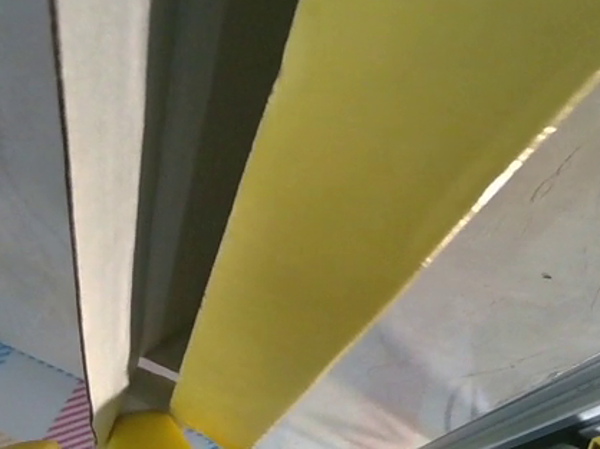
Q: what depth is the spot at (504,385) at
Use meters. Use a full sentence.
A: Seen from the camera, the spot at (504,385) lies at a depth of 0.344 meters.
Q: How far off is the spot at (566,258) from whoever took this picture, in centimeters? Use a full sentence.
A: From the lens, the spot at (566,258) is about 24.9 centimeters away.
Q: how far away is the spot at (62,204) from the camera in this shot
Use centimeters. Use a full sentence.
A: The camera is separated from the spot at (62,204) by 36.2 centimeters.
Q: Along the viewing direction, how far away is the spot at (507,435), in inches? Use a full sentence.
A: Measured from the camera, the spot at (507,435) is 15.3 inches away.
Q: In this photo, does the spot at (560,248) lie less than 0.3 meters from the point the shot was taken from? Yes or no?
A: Yes
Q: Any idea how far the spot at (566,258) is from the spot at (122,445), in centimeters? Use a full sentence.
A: Measured point to point, the spot at (566,258) and the spot at (122,445) are 20.0 centimeters apart.
